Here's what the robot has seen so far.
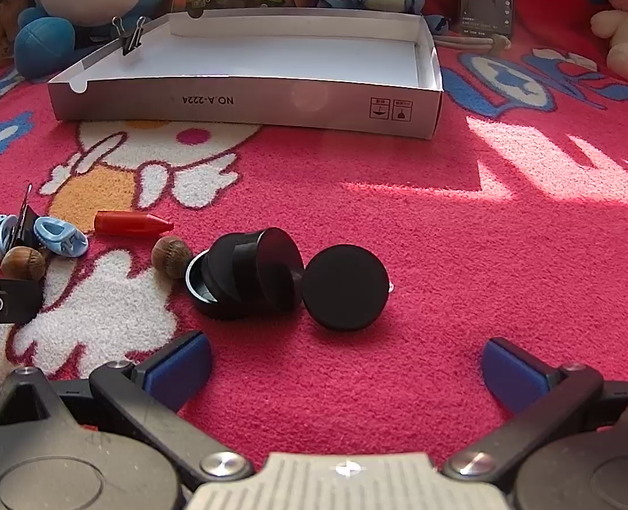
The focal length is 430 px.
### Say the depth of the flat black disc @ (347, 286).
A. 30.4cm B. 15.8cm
B. 15.8cm

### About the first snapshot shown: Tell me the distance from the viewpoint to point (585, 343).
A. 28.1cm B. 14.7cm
B. 14.7cm

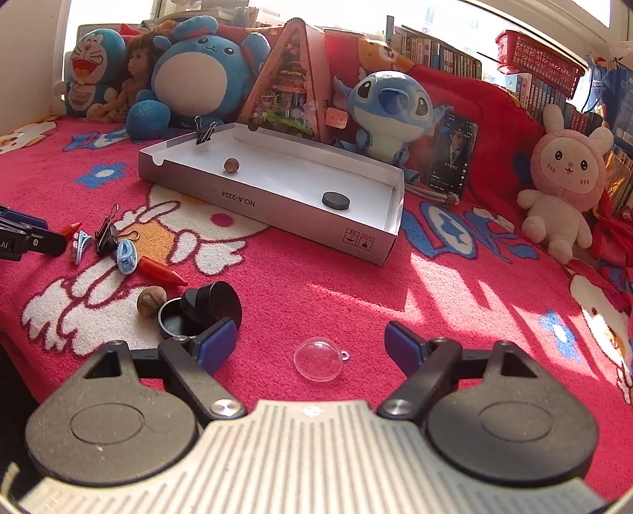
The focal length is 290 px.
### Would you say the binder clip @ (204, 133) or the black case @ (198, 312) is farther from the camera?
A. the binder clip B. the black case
A. the binder clip

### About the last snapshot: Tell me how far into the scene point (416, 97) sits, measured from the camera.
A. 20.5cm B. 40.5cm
B. 40.5cm

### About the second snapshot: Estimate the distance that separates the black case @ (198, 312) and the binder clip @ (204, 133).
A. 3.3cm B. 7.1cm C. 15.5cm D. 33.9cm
D. 33.9cm

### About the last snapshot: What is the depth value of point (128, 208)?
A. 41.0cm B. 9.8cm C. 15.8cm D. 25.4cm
D. 25.4cm

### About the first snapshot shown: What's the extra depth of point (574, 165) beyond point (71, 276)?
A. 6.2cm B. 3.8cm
A. 6.2cm

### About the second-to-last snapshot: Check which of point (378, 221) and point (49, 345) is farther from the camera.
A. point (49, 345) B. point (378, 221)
B. point (378, 221)

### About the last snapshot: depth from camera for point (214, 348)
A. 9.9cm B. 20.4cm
A. 9.9cm

